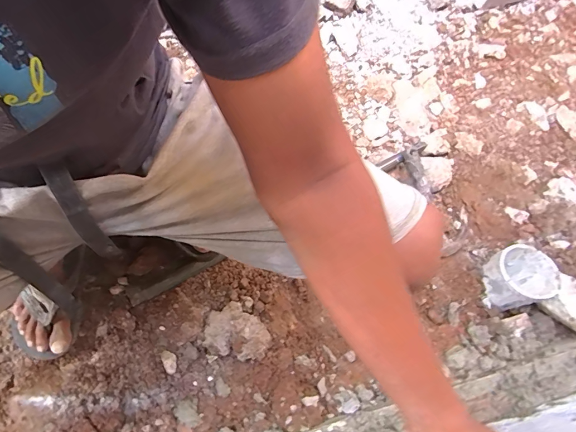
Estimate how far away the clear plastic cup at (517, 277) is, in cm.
74.8
